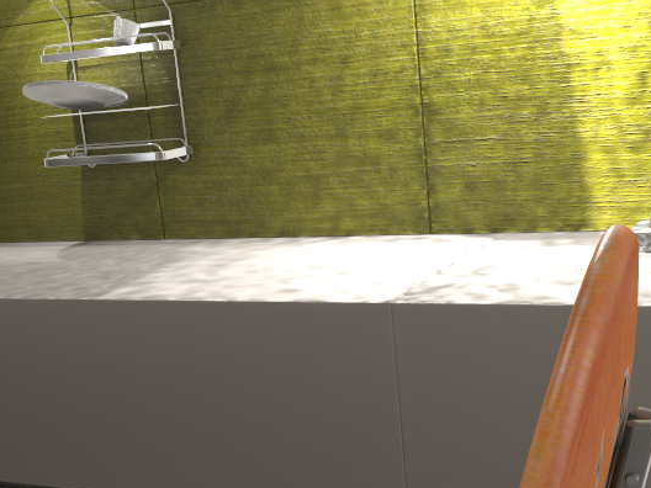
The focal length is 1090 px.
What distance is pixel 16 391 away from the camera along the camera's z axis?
163 centimetres

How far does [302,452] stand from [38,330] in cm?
45

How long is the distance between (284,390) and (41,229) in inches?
35.7

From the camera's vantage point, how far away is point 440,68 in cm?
174

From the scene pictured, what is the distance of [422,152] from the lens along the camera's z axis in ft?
5.82

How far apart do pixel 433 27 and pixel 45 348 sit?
769 millimetres

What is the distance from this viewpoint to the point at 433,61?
1.74m

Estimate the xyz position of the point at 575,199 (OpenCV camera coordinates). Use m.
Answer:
(0.38, -0.07, 1.68)

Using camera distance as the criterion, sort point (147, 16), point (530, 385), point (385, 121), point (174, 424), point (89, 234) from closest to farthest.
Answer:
point (530, 385), point (174, 424), point (385, 121), point (147, 16), point (89, 234)

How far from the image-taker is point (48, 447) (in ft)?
5.33

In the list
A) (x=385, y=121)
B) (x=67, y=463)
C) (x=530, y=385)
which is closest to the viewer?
(x=530, y=385)

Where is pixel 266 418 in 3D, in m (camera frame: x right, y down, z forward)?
(-0.08, 0.23, 1.45)

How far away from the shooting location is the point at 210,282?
1.57m

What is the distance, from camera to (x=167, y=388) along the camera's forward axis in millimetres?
1507

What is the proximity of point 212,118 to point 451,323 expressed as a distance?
78cm

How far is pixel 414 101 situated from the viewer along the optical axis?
1764 millimetres

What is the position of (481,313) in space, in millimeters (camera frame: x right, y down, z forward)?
(183, 82, 1287)

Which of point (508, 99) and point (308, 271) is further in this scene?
point (508, 99)

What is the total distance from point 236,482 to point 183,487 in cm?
9

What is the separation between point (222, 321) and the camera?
1.44 metres

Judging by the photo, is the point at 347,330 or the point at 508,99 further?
the point at 508,99

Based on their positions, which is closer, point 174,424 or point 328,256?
point 174,424

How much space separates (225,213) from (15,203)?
0.48 meters
